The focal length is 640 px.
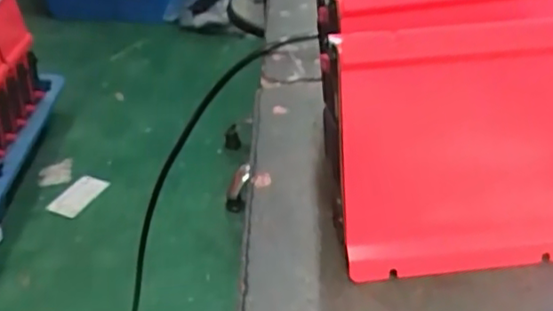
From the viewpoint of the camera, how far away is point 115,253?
141.2 centimetres

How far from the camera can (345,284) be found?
1.429 feet

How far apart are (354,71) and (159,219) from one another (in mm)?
1259

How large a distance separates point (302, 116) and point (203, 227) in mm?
955

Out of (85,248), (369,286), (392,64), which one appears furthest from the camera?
(85,248)

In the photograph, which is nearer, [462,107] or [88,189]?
[462,107]

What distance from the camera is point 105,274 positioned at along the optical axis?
4.527ft

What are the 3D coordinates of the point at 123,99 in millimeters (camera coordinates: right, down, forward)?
(-425, -157, 1804)

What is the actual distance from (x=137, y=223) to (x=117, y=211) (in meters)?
0.081

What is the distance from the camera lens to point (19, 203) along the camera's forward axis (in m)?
1.487

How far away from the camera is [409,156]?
17.47 inches

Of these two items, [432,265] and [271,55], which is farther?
[271,55]

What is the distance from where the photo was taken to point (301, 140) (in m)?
0.578

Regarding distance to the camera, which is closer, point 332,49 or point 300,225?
point 332,49

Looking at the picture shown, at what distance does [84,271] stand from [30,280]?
0.127 meters

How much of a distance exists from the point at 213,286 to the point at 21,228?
1.486ft

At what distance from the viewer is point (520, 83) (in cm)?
38.9

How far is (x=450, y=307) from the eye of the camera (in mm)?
416

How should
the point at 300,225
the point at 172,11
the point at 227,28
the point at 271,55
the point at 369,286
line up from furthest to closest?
1. the point at 172,11
2. the point at 227,28
3. the point at 271,55
4. the point at 300,225
5. the point at 369,286

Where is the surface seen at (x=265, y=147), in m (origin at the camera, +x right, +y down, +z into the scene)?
(-0.010, -0.007, 0.559)

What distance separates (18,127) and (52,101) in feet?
0.767

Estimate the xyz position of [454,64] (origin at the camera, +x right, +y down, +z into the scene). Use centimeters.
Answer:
(10.7, -5.5, 37.8)

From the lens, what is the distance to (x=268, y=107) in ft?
1.978
